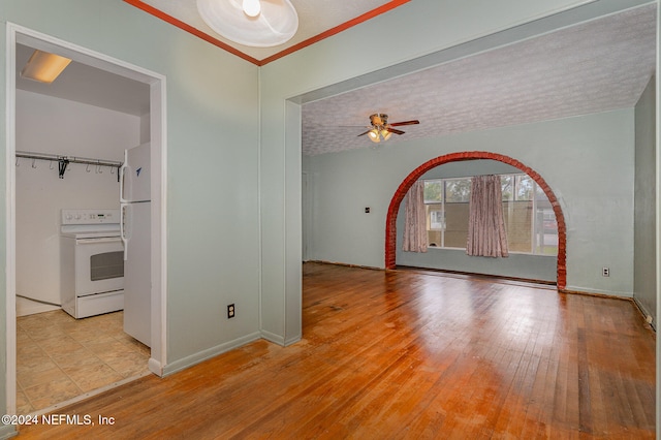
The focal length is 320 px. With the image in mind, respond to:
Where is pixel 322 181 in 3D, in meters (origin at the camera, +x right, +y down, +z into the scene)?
(-0.19, -0.95, 7.75)

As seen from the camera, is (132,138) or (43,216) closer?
(43,216)

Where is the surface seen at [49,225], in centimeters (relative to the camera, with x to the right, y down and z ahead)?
(-352, 7, 395)

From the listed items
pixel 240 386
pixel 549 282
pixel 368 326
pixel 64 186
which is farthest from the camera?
pixel 549 282

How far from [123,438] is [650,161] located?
526cm

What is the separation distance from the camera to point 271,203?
2.89 meters

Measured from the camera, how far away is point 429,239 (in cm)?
786

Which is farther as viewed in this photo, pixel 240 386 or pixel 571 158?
pixel 571 158

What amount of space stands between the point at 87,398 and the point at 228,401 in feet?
2.98

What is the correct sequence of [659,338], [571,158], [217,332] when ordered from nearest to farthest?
[659,338] → [217,332] → [571,158]

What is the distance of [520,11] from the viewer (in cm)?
170

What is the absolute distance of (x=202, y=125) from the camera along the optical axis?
254 centimetres

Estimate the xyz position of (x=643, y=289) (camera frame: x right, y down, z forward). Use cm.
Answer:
(370, 82, 373)

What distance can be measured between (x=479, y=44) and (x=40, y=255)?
5138 millimetres

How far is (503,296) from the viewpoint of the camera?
457cm

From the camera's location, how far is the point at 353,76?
2359mm

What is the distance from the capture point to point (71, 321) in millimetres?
3486

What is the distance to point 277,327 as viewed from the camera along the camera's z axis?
113 inches

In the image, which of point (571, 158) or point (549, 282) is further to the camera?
point (549, 282)

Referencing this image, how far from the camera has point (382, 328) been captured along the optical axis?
10.7ft

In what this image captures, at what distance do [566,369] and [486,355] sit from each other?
0.55m

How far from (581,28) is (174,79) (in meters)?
3.21

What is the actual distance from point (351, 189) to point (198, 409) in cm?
581
